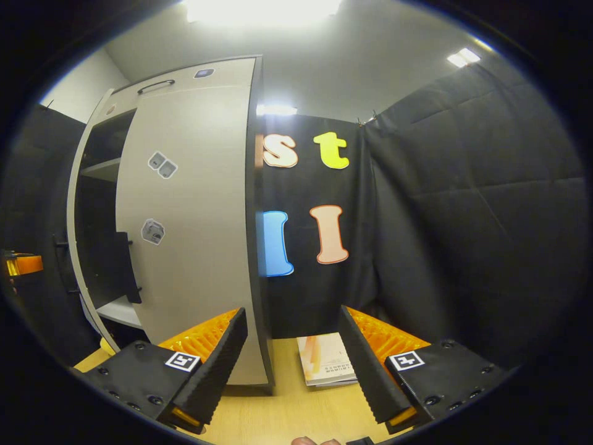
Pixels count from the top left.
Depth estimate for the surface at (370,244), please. about 100.7 cm
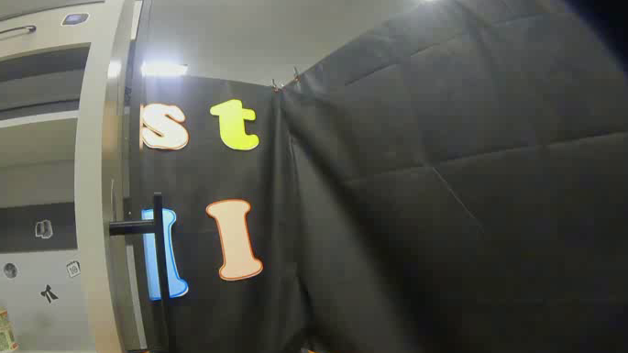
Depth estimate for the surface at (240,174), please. about 112.2 cm
